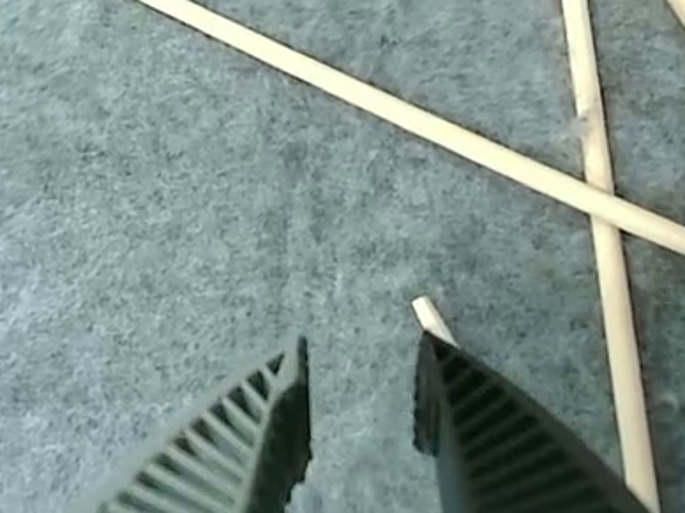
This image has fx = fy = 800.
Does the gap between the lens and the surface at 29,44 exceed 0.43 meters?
nope
